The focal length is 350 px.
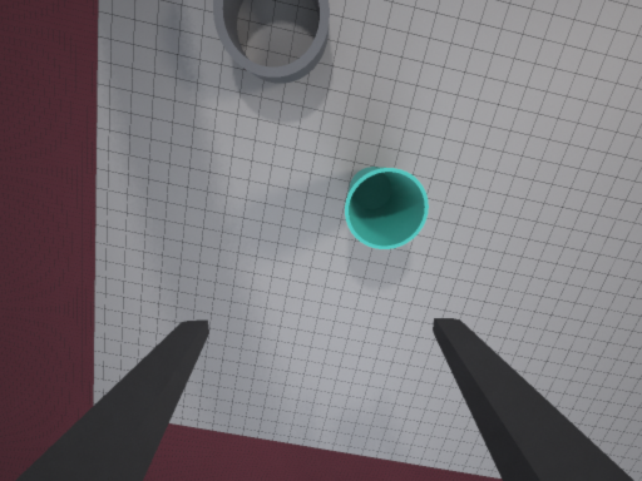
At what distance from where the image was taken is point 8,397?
1422 millimetres

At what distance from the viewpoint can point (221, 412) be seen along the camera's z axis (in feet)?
1.52

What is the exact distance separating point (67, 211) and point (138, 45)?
1087 millimetres

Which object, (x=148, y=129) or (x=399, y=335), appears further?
(x=399, y=335)

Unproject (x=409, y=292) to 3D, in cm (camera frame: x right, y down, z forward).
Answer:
(10.1, 6.0, 40.6)

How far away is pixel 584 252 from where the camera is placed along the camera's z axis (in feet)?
1.28

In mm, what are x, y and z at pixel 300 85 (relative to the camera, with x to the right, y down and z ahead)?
(-20, -148, 338)

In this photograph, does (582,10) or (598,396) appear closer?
(582,10)

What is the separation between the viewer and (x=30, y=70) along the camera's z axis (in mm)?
1045

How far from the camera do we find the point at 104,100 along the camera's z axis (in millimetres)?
344

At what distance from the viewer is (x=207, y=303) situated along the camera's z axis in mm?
412

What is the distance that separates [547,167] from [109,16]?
44.2 cm

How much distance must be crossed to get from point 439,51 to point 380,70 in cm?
5.6

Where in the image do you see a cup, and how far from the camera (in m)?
(385, 207), 0.362 m

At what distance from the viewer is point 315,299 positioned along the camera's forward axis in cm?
41.0

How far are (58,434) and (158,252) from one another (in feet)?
5.34

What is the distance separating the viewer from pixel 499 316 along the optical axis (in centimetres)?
41.5

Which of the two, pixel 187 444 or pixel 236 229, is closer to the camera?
pixel 236 229
